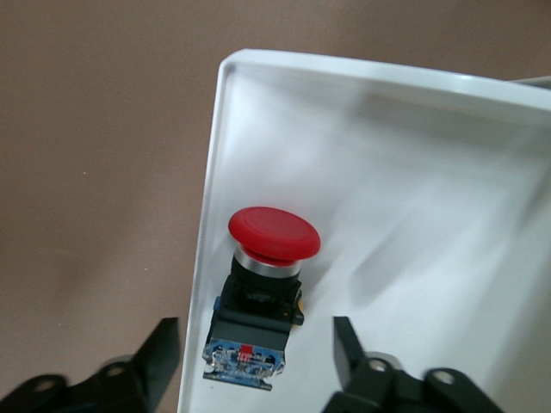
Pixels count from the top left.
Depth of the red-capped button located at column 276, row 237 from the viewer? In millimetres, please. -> 129 millimetres.
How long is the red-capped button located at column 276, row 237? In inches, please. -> 1.5 inches.
